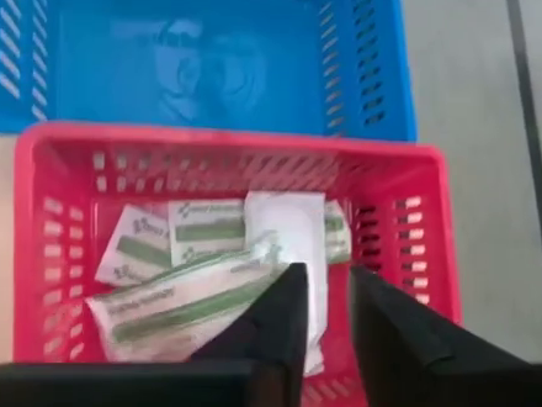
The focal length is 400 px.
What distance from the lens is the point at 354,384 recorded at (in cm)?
17.8

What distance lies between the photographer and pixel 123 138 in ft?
0.399

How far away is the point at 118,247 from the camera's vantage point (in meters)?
0.167

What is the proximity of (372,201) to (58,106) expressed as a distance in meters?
0.145

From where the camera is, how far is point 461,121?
141.3 cm

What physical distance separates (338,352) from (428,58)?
1447 millimetres

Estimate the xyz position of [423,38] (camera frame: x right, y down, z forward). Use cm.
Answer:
(54.5, -58.8, 141.1)

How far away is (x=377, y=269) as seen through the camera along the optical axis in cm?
19.3

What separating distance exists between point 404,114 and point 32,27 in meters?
0.145

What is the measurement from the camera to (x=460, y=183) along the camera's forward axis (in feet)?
4.478

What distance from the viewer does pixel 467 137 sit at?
141.1 centimetres

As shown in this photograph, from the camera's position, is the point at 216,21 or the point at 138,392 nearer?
the point at 138,392

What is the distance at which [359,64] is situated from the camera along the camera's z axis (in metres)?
0.187

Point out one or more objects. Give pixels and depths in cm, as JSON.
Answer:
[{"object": "red bin", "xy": [56, 234], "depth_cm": 12.8}]

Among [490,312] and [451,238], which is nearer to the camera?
[451,238]

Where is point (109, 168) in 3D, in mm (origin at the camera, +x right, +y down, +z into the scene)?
(-56, -12, 142)

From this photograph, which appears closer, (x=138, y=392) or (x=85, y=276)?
(x=138, y=392)

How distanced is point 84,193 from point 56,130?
4.5cm
